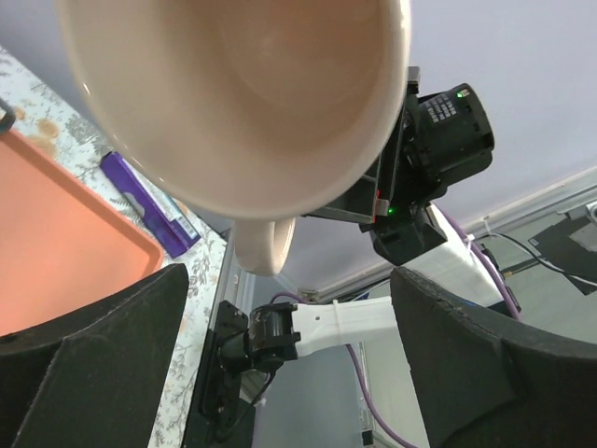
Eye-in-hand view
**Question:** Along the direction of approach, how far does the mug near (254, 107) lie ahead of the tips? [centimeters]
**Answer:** 4.7

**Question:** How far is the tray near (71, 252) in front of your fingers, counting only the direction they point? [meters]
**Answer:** 0.178

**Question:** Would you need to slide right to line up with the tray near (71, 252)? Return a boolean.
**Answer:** False

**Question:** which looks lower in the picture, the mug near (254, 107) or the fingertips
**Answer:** The fingertips

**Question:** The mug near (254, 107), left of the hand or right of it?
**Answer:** left

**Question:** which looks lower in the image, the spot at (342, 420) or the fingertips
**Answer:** The spot at (342, 420)

